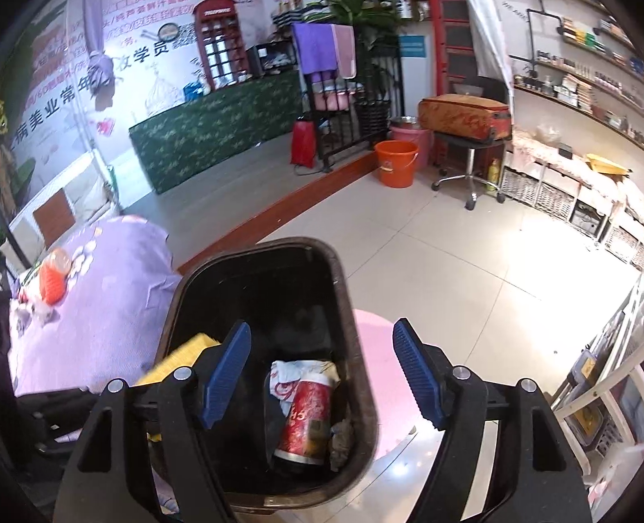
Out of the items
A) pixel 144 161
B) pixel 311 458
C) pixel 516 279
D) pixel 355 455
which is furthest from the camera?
pixel 144 161

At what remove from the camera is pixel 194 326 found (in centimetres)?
27.5

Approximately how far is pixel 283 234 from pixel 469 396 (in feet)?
4.302

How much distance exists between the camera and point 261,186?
1.508 meters

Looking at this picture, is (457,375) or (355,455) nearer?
(457,375)

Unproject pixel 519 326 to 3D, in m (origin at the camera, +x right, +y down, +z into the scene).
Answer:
(0.725, 0.238, 0.693)

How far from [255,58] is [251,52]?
0.413 feet

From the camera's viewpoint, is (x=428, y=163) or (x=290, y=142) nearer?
(x=428, y=163)

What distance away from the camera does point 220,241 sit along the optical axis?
1170mm

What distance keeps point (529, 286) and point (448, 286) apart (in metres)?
0.396

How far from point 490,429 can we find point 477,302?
48.6 cm

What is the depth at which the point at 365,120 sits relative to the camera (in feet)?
5.419

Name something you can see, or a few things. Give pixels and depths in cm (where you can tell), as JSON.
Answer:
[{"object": "suitcase", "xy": [463, 117], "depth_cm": 95.9}, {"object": "pink tub", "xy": [410, 137], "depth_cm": 148.1}, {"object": "red can", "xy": [308, 419], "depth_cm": 32.8}, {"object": "black metal rack", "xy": [355, 106]}]

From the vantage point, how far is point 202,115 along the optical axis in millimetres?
1829

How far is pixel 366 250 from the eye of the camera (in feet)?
3.691

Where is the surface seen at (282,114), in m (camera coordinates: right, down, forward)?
(-0.424, -1.574, 2.349)

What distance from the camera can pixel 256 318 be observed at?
38.1cm

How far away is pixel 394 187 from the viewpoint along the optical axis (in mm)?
1511
